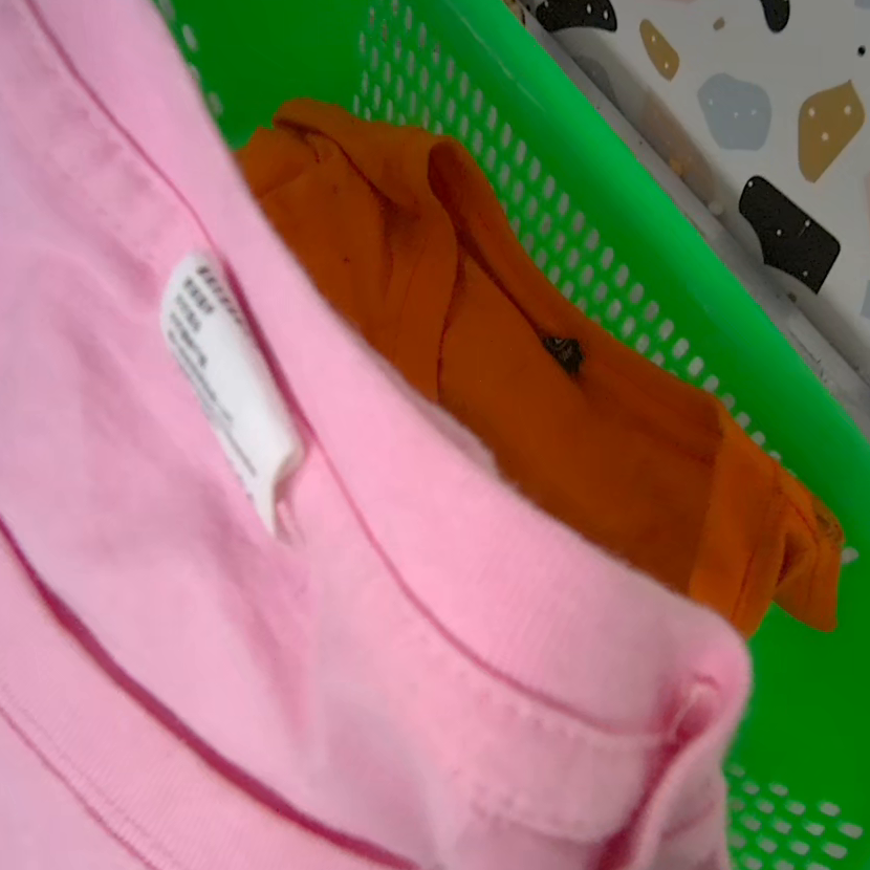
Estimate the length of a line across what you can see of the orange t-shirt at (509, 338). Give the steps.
Physical size ≈ 23.6 cm
Opposite edges: (280, 111), (773, 600)
Apparent size = √((773 − 280)² + (600 − 111)²) = 694 px
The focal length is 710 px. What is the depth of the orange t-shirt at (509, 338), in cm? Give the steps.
Distance from the camera = focal length × physical size ÷ apparent size = 710 × 23.6 ÷ 694 = 24.1 cm
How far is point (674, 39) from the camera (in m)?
0.32
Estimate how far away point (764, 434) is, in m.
0.22
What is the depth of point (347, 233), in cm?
25.1
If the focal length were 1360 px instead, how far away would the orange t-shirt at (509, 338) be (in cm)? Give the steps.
Distance from the camera = focal length × physical size ÷ apparent size = 1360 × 23.6 ÷ 694 = 46.2 cm
